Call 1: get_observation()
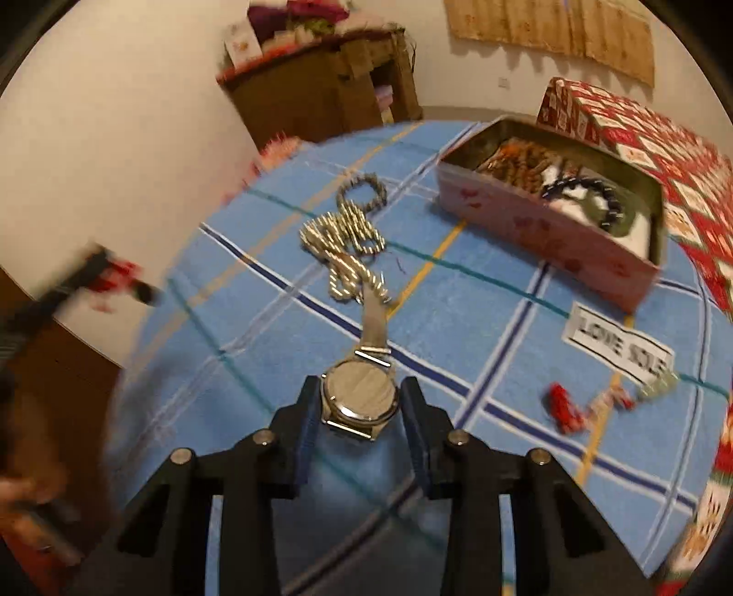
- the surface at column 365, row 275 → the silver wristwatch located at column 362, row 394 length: 10.5 cm
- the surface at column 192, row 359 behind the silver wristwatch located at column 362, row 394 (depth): 8.0 cm
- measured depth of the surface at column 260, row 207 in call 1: 30.6 cm
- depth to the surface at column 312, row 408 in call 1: 9.7 cm
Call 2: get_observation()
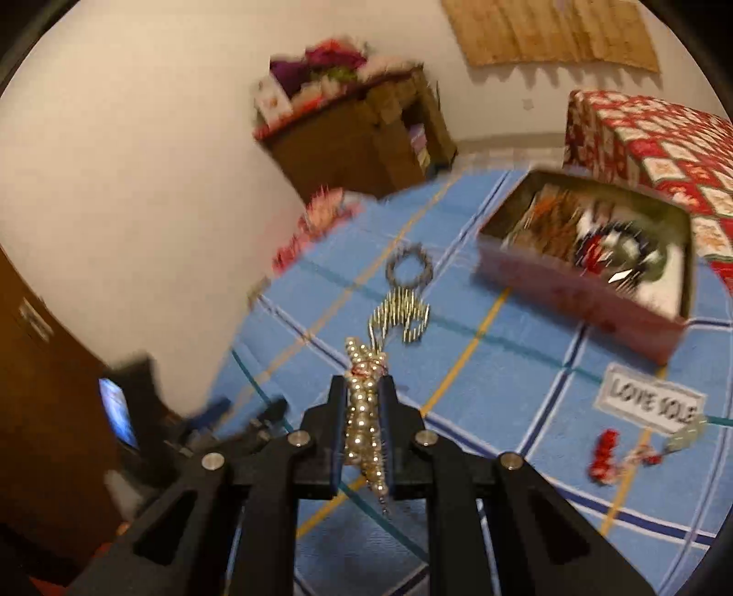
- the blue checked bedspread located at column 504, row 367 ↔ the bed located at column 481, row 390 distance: 2.4 cm
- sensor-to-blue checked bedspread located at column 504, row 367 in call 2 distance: 18.3 cm
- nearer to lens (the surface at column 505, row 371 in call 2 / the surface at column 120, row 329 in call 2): the surface at column 505, row 371 in call 2
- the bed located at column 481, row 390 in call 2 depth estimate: 18.1 cm
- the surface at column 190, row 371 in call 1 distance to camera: 19.8 cm
